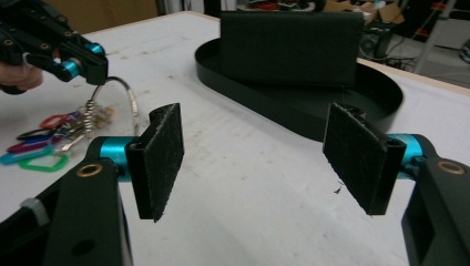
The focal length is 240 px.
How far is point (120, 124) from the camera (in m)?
0.28
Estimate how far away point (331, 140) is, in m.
0.11
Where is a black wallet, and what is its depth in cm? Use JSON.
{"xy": [283, 47], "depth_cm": 32.1}
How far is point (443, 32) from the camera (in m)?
1.36
